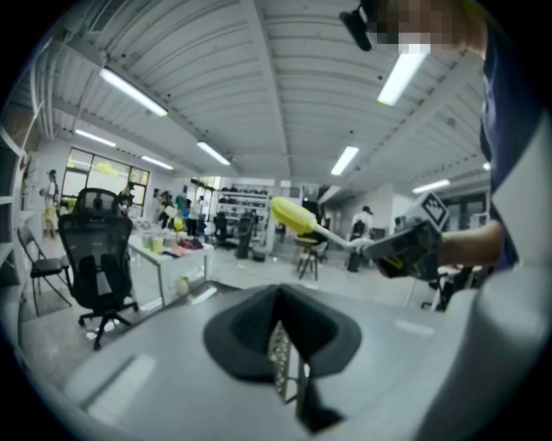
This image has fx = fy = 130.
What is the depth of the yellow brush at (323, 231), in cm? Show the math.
True span ≈ 16.8 cm
Endpoints: (269, 205), (354, 246)
Apparent span = √((354 − 269)² + (246 − 205)²) = 94 px
Distance = focal length × true span ÷ apparent span = 130 × 16.8 ÷ 94 = 23.2 cm
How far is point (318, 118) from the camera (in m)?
1.756
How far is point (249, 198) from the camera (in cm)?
418.0
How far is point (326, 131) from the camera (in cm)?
203.3
